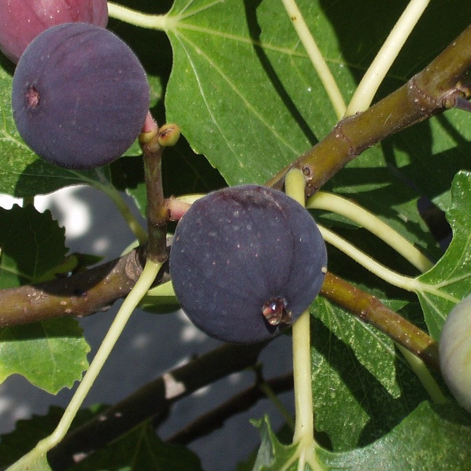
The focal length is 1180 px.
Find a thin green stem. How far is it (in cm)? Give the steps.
Location: (301, 345)
Edge pixels: (294, 169), (306, 445)
Size in the image = √((306 − 294)² + (445 − 169)²) = 276 px
Actual size ≈ 8.4 cm
Depth = focal length × actual size / size in the image = 1180 × 8.4 / 276 = 35.9 cm
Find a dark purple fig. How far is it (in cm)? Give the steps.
Location: (247, 262)
Edge pixels: (201, 328), (291, 198)
Size in the image = √((291 − 201)² + (328 − 198)²) = 158 px
Actual size ≈ 4.4 cm
Depth = focal length × actual size / size in the image = 1180 × 4.4 / 158 = 32.9 cm
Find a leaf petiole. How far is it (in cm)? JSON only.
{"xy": [296, 12], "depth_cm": 40.5}
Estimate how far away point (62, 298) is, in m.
0.420
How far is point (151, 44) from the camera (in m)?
0.512
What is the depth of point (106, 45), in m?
0.331
